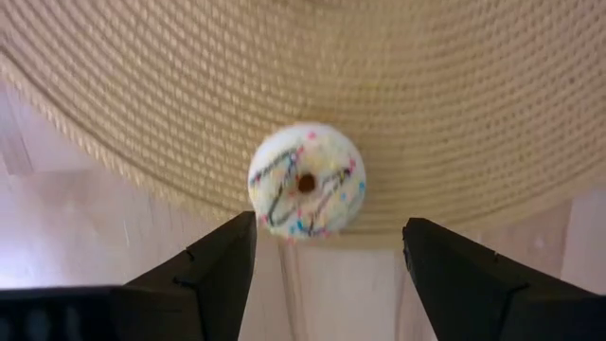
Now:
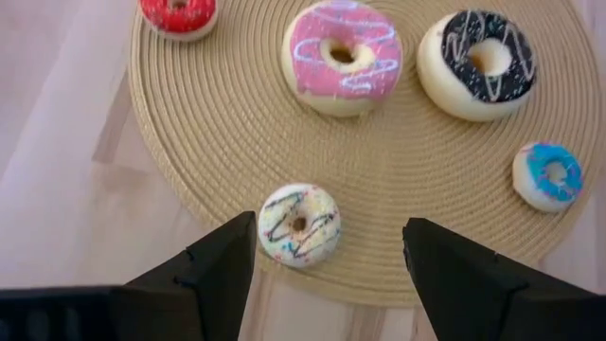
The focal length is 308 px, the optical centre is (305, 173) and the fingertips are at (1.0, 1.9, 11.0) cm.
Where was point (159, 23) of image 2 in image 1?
out of view
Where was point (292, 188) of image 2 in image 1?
[277, 146]
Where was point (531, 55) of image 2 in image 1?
out of view
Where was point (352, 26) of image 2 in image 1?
out of view
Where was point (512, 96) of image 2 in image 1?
out of view
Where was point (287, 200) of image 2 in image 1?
[276, 167]
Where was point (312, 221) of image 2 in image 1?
[322, 181]
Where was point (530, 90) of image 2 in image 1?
out of view
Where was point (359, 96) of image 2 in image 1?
out of view
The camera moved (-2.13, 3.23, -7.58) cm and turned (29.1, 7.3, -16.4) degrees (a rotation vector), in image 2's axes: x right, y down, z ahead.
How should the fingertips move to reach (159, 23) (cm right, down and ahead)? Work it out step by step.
Same point in image 1: out of view, so can't triangulate
Depth by eye ≈ 19.4 cm
Right of the camera ≈ -9.3 cm
Down from the camera ≈ -9.6 cm
Offset = (right, down, depth) − fingertips = (-9.3, -9.6, 19.4) − (1.0, 1.9, 11.0) = (-10.3, -11.5, 8.4) cm
Is that point where the fingertips would close? no
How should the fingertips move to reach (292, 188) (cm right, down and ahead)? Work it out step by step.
Same point in image 1: (277, 146)
Lens distortion: small
Without the rotation = (277, 146) rotated by (-29.1, -7.3, 16.4) degrees = (218, 295)
Shift in y = 295 − 188 = 107 px
Pixels from centre = 295 − 173 = 122 px
Depth = (focal length × move down − pixels from centre × move ahead) ÷ shift = (308 × 3.23 − 122 × (-7.58)) ÷ 107 = (994.84 − (-924.76)) ÷ 107 = 1919.6 ÷ 107 = 17.9 cm
Right of the camera = (x − centre x) × depth ÷ focal length = (292 − 305) × 17.9 ÷ 308 = -0.8 cm
Down from the camera = (y − centre y) × depth ÷ focal length = (188 − 173) × 17.9 ÷ 308 = 0.9 cm
Offset = (right, down, depth) − fingertips = (-0.8, 0.9, 17.9) − (1.0, 1.9, 11.0) = (-1.8, -1.0, 6.9) cm
Is that point where the fingertips would close? no
